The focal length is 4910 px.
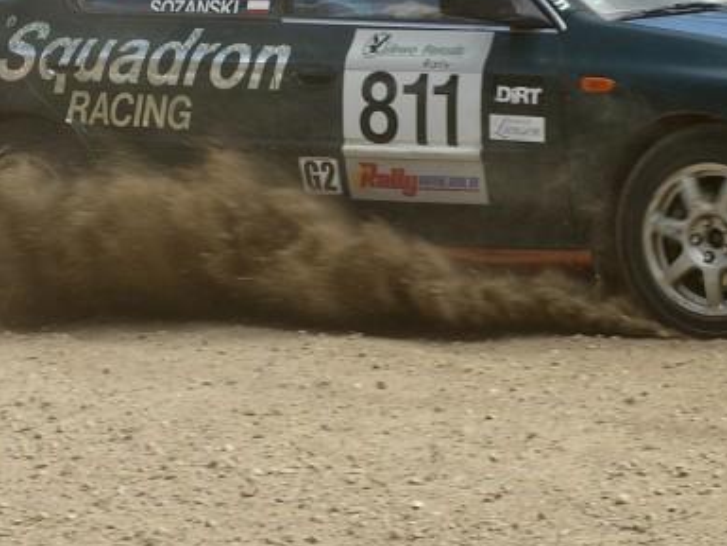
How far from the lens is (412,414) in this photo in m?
13.0

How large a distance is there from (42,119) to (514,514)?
6.23 meters

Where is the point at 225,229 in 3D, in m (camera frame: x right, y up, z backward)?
(-0.45, 0.14, -16.06)

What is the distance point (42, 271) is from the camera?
1680 cm

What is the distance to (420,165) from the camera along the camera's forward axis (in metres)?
15.4

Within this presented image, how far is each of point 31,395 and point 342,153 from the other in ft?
6.72

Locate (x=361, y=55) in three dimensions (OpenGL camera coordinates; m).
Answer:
(-0.01, 0.69, -15.57)

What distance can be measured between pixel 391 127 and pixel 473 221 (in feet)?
1.34

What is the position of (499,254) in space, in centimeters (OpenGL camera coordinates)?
(42, 6, -1532)

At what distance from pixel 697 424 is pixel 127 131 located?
4591 millimetres

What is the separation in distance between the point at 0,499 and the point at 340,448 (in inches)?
36.5

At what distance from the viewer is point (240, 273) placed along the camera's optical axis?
1607 cm

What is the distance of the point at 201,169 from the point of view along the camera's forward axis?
1629 centimetres

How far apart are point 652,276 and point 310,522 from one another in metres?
3.49

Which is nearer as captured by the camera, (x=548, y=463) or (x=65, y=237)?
(x=548, y=463)

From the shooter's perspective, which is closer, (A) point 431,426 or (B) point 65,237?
(A) point 431,426

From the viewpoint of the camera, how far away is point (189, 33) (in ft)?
54.0

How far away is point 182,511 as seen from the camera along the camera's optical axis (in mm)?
11625

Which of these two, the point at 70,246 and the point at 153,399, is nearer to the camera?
the point at 153,399

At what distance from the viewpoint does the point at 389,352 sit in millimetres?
14750

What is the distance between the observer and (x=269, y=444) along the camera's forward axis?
12.6 m
